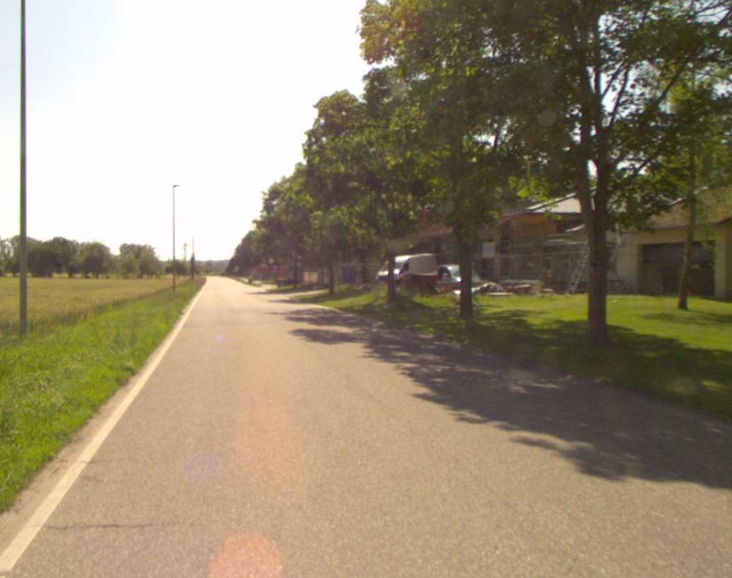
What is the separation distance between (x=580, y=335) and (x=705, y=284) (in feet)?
74.8

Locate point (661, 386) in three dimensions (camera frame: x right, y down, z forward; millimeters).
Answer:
(4147, 1428, 10660)

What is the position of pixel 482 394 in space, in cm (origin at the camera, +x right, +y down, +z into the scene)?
(146, 144, 940)

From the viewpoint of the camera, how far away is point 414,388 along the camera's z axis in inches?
376

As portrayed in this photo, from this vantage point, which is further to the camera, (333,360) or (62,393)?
(333,360)

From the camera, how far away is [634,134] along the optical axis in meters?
13.1

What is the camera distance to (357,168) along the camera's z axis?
27214 mm

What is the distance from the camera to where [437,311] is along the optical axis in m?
26.0

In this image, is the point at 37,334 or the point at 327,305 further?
the point at 327,305

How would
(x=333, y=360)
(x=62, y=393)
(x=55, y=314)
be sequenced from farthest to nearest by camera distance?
(x=55, y=314)
(x=333, y=360)
(x=62, y=393)

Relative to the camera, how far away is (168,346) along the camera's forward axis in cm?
1410

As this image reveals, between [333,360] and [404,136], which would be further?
[404,136]

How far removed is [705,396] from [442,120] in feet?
18.2

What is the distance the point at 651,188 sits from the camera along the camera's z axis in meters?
13.7

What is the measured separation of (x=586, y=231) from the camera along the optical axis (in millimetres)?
14119

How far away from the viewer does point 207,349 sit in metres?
13.7

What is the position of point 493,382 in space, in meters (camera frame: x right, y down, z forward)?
(1.78, 1.43, 10.41)

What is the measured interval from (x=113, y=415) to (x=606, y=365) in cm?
892

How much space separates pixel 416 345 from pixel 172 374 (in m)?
6.57

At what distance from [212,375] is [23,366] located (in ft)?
10.4

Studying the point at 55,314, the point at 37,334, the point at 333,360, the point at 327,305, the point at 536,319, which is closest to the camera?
the point at 333,360

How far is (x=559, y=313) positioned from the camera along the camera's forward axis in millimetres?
23598

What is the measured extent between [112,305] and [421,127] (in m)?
15.5
